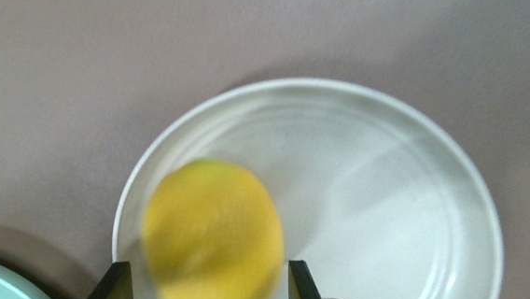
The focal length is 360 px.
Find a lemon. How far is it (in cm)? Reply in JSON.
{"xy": [211, 224], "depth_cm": 18.5}
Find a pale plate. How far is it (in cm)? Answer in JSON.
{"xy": [385, 207], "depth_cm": 19.3}
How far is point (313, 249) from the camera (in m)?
0.202
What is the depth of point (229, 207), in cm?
18.7
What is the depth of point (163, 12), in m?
0.194
